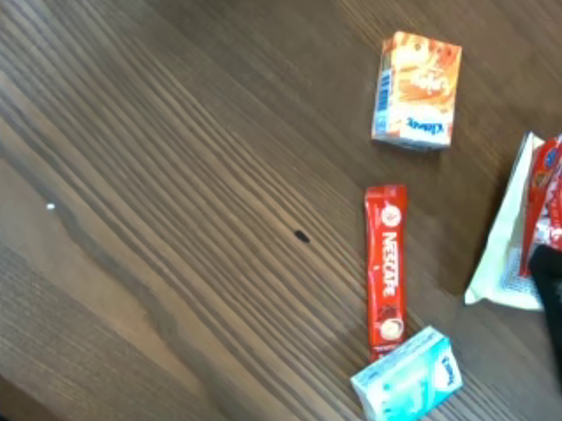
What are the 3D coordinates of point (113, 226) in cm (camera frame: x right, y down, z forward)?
(-10.8, 1.0, 37.0)

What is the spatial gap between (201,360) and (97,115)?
17.6 cm

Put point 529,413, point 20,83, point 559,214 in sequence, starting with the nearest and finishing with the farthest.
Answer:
point 20,83
point 559,214
point 529,413

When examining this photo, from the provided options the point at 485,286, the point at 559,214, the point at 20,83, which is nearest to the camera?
the point at 20,83

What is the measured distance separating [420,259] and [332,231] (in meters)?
0.07

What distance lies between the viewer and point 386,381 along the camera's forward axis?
39.2 centimetres

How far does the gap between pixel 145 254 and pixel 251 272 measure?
7.3cm

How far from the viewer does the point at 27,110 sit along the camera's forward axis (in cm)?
35.4

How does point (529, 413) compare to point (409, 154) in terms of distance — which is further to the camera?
point (529, 413)

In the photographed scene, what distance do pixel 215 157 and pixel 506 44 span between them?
0.821 ft

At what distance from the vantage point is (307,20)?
0.40m

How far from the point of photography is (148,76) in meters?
0.37

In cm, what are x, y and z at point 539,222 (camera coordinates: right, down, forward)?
(17.4, 0.8, 38.1)

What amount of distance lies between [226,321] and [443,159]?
20.4 centimetres

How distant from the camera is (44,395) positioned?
1.183 ft

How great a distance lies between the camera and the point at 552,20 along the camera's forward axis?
0.46 m

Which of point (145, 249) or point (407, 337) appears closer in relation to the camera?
point (145, 249)

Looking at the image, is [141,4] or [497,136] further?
[497,136]

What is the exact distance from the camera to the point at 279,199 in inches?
15.79

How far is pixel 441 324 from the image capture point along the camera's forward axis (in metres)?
0.44

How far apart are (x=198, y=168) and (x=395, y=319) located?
0.18 m

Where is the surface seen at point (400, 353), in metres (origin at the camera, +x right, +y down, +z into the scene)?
(0.086, 0.103, 0.407)

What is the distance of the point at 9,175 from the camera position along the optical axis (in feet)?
1.15
